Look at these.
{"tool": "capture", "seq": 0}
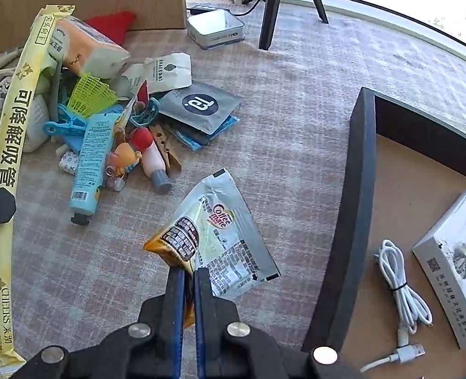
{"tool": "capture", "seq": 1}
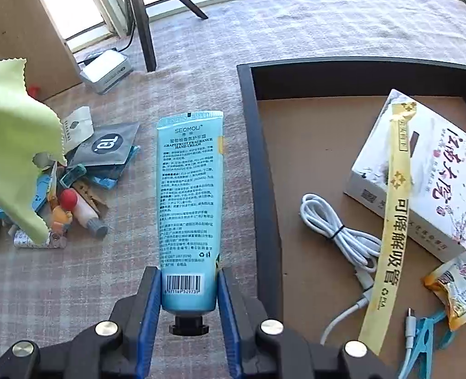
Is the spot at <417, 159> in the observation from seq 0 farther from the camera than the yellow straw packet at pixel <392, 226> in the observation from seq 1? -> Yes.
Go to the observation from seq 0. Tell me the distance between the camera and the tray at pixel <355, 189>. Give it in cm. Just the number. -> 20.6
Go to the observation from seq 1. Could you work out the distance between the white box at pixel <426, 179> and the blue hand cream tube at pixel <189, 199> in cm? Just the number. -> 19.1
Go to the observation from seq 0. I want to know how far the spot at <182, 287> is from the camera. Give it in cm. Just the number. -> 9.7
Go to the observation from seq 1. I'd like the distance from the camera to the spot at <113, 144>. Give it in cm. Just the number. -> 29.0
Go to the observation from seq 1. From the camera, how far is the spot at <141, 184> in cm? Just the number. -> 27.4
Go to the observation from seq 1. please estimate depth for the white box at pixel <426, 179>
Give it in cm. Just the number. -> 19.1
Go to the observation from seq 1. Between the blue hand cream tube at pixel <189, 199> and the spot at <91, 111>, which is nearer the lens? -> blue hand cream tube at pixel <189, 199>
